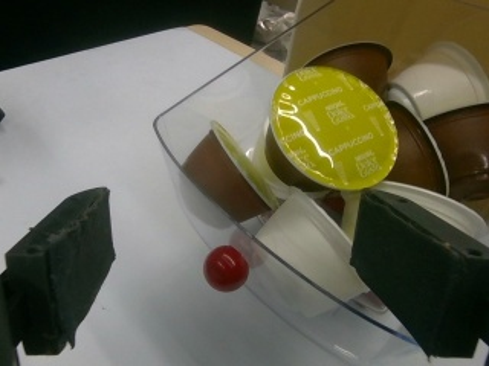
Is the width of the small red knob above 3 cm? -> No
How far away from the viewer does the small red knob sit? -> I'd estimate 12 cm.
